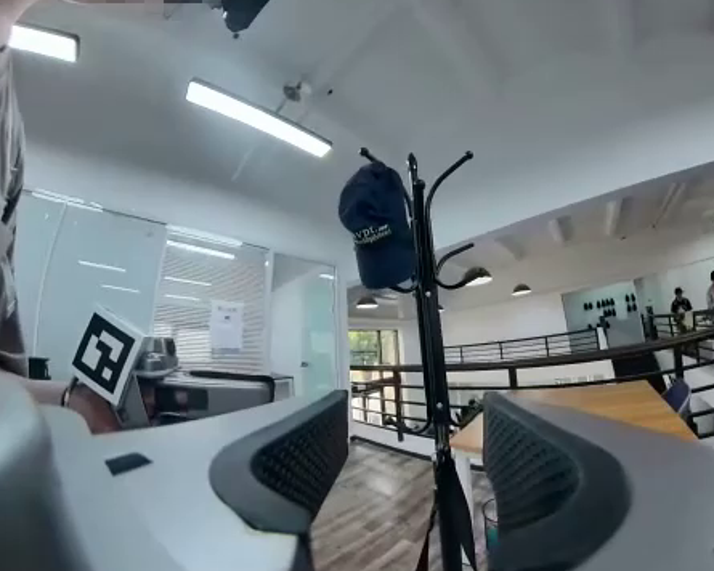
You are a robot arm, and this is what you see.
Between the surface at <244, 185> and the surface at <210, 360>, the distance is 6.6 feet.
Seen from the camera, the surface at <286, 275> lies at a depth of 10.4 feet.
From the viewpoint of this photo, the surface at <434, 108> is 7.3 feet away.
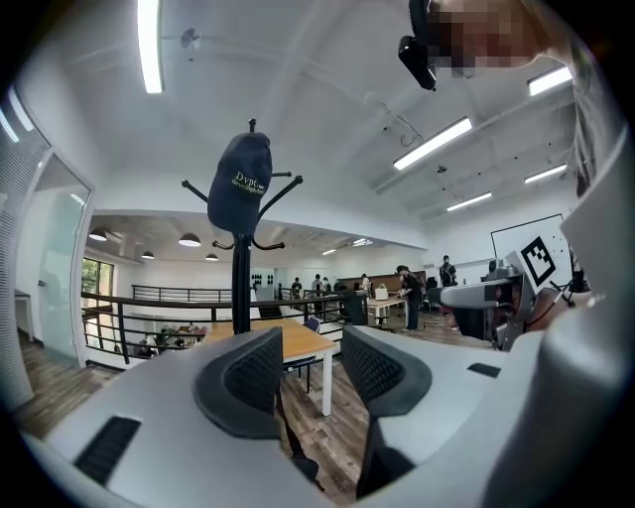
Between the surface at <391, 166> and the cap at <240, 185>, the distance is 12.0 feet.
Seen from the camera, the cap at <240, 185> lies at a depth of 0.9 feet.
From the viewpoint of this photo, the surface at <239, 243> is 1.3 feet away.
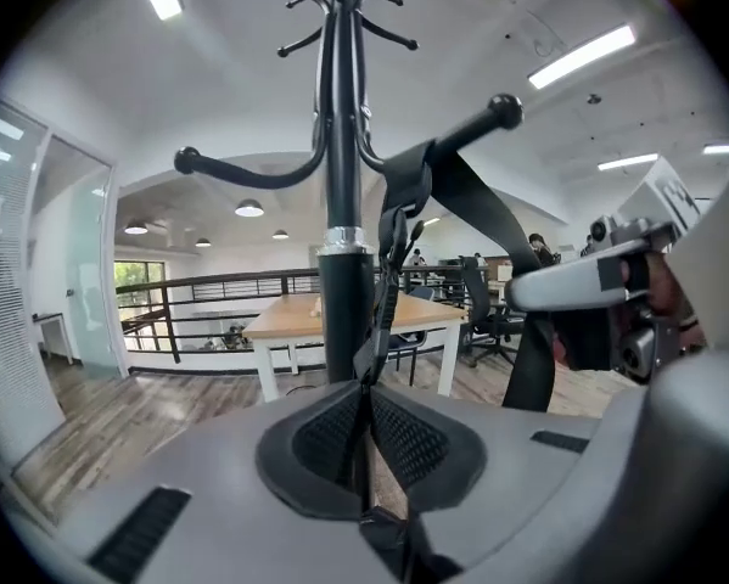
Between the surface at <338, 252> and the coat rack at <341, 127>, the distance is 0.4 feet.
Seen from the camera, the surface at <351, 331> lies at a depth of 0.5 feet.
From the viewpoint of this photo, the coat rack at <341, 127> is 0.4 feet away.
